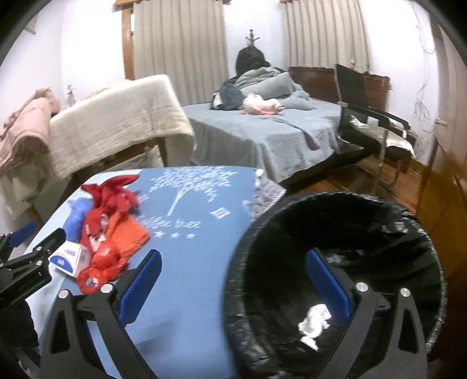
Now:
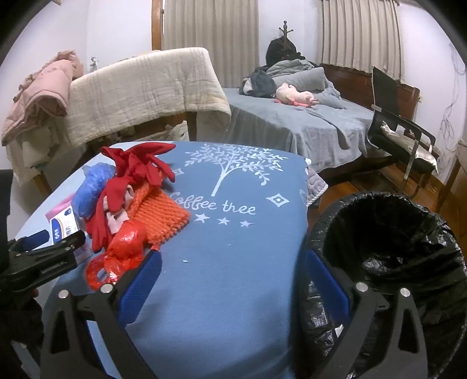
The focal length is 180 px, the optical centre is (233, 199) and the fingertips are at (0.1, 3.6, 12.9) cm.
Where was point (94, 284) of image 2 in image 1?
[84, 290]
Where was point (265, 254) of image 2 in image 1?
[204, 259]
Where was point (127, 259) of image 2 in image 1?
[105, 269]
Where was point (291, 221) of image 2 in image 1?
[230, 230]
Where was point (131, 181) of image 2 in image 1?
[105, 211]
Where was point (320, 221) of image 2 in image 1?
[251, 228]
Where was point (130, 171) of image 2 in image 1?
[104, 202]
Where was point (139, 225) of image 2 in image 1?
[112, 243]
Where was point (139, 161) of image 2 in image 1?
[112, 192]
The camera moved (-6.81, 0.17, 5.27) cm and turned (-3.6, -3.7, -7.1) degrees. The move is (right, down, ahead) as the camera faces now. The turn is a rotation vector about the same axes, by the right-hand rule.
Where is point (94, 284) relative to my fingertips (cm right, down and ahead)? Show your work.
Match in image 1: (84, 290)
Lens distortion: too large to triangulate
Depth by eye ≈ 12.9 cm
Right of the camera ≈ -14.6 cm
Down from the camera ≈ 9.0 cm
From the fingertips = (right, down, depth) − fingertips = (-14.6, 9.0, 12.9) − (0.1, 3.6, 12.9) = (-14.7, 5.4, 0.0) cm
Between the fingers? no
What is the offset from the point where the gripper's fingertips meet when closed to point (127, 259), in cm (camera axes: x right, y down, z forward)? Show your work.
Match in image 1: (105, 269)
Lens distortion: too large to triangulate
Depth by eye ≈ 15.8 cm
Right of the camera ≈ -11.2 cm
Down from the camera ≈ 6.4 cm
From the fingertips = (right, down, depth) − fingertips = (-11.2, 6.4, 15.8) − (0.1, 3.6, 12.9) = (-11.3, 2.8, 2.9) cm
Between the fingers? no
